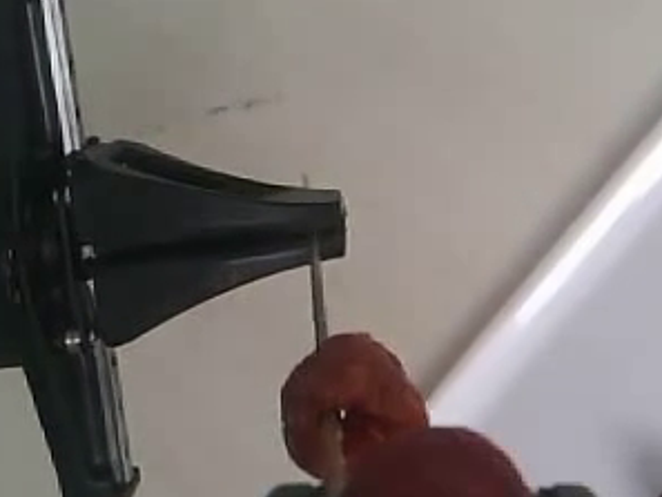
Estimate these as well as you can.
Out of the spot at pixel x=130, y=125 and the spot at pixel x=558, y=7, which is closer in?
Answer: spot at pixel x=558, y=7
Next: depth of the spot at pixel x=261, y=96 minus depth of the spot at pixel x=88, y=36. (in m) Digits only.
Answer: -0.155
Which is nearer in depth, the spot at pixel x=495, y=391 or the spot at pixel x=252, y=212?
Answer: spot at pixel x=252, y=212
